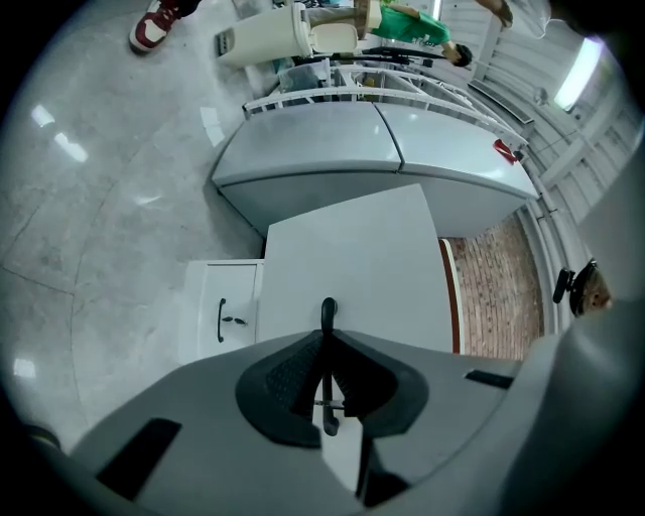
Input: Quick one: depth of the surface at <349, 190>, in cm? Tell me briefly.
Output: Looking through the camera, the surface at <349, 190> is about 53.4 cm away.
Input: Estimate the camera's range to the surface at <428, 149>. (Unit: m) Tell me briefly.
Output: From where the picture was taken, the surface at <428, 149> is about 0.405 m away.
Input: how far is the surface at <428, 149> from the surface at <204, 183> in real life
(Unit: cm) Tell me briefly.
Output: Measured in 3D, the distance from the surface at <204, 183> to the surface at <428, 149> is 81.7 cm.
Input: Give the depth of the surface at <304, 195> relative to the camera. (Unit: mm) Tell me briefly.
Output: The depth of the surface at <304, 195> is 557 mm.
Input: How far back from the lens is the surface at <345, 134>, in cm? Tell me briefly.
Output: In camera coordinates, the surface at <345, 134> has a depth of 45.0 cm.
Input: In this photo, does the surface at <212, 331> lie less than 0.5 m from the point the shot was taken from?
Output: yep
